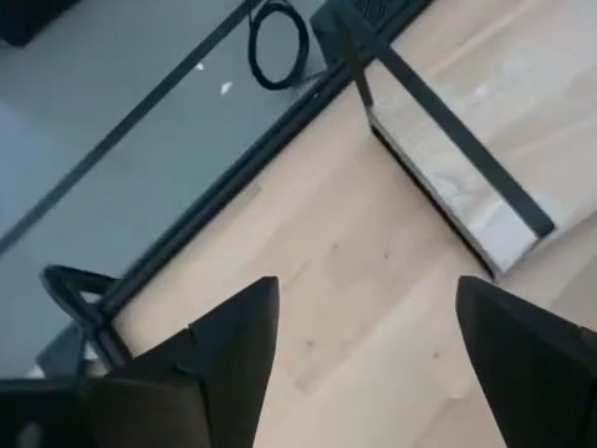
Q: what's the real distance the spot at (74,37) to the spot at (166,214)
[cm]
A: That's roughly 109.8 cm.
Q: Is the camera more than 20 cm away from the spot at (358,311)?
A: Yes.
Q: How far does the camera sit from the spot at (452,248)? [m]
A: It's roughly 0.369 m from the lens.
